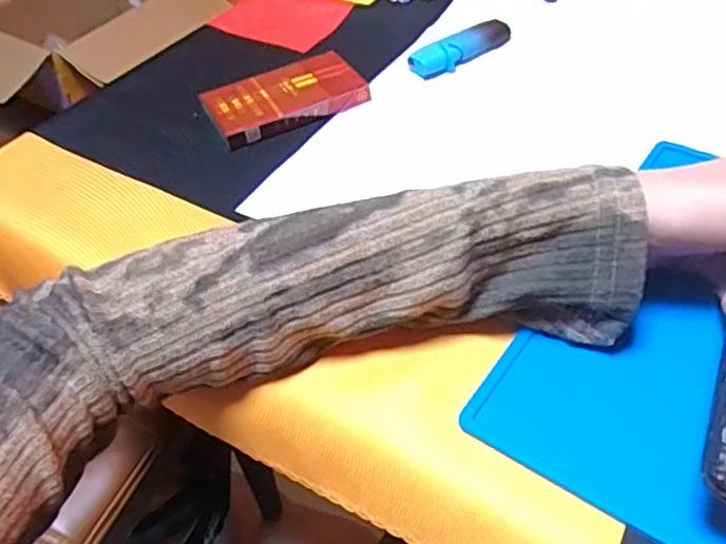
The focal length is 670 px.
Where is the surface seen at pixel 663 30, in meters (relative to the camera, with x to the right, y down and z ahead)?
(0.223, -0.180, 0.495)

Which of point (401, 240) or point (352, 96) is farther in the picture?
point (352, 96)

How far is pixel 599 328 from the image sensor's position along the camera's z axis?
283 millimetres

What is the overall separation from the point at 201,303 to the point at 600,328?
0.168 meters

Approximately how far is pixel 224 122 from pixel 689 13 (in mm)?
359

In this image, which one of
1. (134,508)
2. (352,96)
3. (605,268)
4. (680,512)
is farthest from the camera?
(134,508)

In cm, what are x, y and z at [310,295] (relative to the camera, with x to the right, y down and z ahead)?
(-2.2, 1.0, 27.7)

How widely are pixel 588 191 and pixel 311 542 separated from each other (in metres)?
0.895

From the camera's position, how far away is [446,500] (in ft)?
0.867

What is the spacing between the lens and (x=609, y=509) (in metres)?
0.245

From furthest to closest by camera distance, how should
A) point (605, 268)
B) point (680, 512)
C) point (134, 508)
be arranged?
1. point (134, 508)
2. point (605, 268)
3. point (680, 512)

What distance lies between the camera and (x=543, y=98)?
0.448m

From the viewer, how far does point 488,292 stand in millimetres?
293

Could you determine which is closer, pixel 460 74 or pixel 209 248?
pixel 209 248

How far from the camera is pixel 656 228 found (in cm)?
26.8

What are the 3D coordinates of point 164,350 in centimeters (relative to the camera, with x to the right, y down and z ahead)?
(-8.2, 3.2, 27.3)

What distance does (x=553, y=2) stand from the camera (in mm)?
534

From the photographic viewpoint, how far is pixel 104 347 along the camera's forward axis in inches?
10.54

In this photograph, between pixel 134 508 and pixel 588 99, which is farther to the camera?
pixel 134 508

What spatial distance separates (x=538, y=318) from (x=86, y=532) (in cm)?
48.5

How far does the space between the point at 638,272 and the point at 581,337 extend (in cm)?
3.9

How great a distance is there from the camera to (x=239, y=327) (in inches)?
10.88

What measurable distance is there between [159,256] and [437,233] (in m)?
0.118
